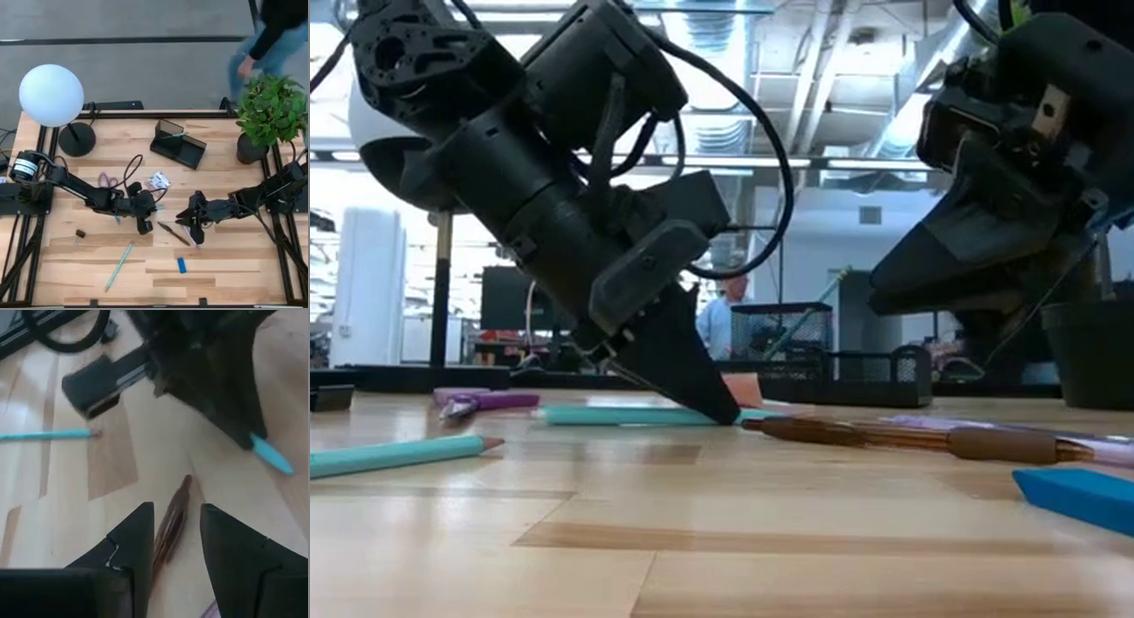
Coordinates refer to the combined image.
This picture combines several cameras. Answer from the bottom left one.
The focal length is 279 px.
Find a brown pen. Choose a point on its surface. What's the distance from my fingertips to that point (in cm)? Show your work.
Where the fingertips would meet: at (178, 513), depth ~ 10.9 cm
Brown pen: at (170, 528), depth ~ 18.0 cm
Forward = object depth - fingertip depth = 18.0 - 10.9 = 7.1 cm
Right of the fingertips ~ 0.2 cm
Down from the fingertips ~ 2.2 cm
Total distance = sqrt(forward**2 + right**2 + down**2) = sqrt(7.1**2 + 0.2**2 + 2.2**2) = 7.4 cm
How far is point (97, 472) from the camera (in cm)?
24.3
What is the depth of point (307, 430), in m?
0.19
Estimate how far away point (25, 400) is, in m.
0.38
